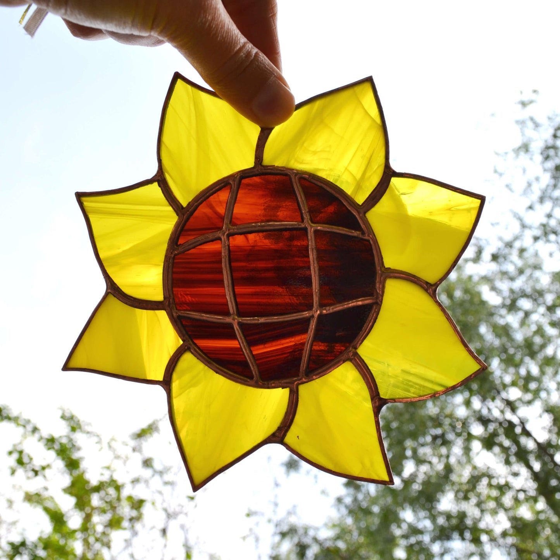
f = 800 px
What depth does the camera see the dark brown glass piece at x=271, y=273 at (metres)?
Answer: 0.301 meters
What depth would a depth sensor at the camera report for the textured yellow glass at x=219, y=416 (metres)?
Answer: 0.316 meters
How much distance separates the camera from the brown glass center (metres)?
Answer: 0.301 meters
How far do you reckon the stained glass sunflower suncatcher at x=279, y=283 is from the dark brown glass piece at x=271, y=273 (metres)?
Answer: 0.005 meters
